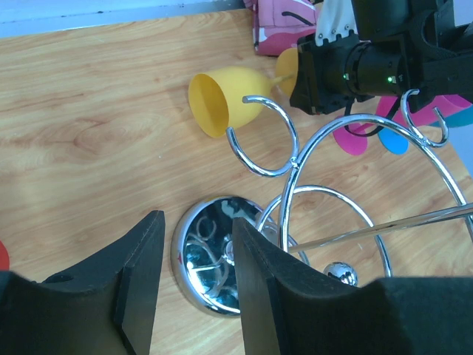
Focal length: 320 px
* **remaining stroke from the jaw tips to the rack hook at (260, 133):** 27.7 cm
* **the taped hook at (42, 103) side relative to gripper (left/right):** No taped hook visible
